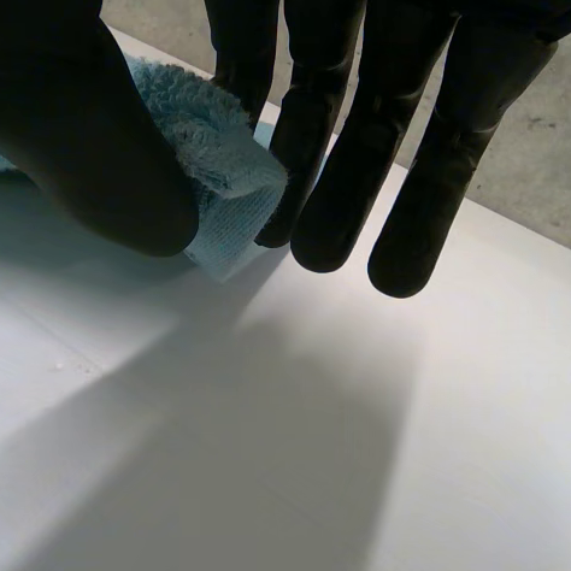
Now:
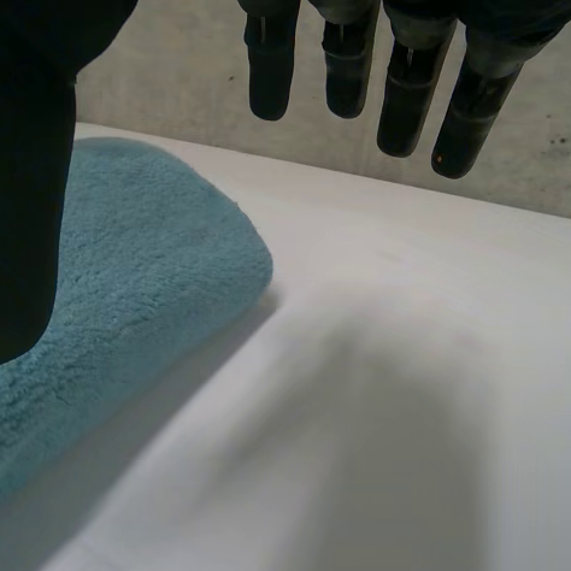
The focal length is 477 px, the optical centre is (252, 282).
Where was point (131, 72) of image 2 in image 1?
out of view
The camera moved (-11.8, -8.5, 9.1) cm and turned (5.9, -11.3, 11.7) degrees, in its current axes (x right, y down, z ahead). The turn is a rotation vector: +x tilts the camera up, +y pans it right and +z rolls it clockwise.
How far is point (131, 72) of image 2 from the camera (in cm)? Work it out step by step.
In image 1: out of view, so can't triangulate
Depth by eye ~ 76.2 cm
